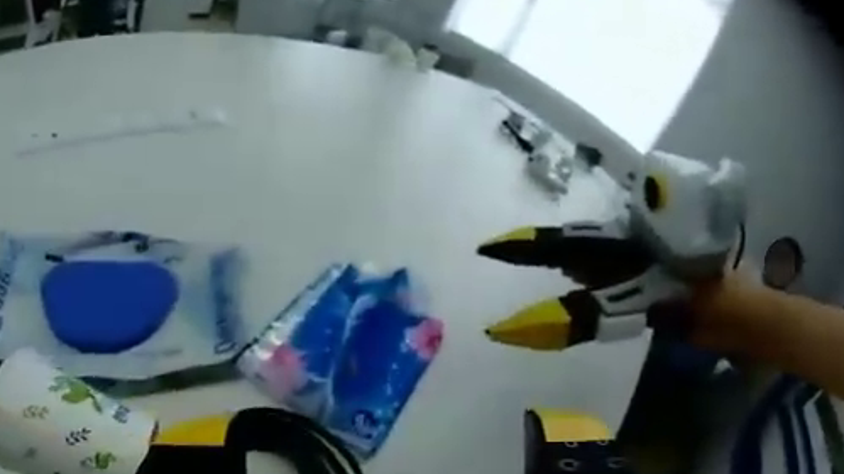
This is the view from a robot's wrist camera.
Estimate the blue floral tissue pack at (344, 358)'s real width, not how big it looks in the image.
approximately 0.111 m
